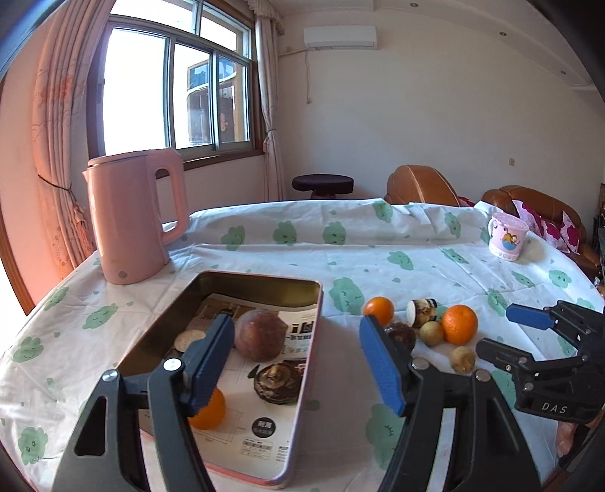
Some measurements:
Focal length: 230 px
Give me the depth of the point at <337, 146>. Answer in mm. It's roughly 2272 millimeters from the lens.
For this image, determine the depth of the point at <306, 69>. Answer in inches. Maybe 75.5 inches.
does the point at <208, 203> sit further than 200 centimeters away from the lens No
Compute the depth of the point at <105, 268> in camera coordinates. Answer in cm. Maybe 30.2 centimeters.
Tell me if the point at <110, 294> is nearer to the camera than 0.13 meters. No
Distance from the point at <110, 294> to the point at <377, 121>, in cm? roughly 258.5 centimeters
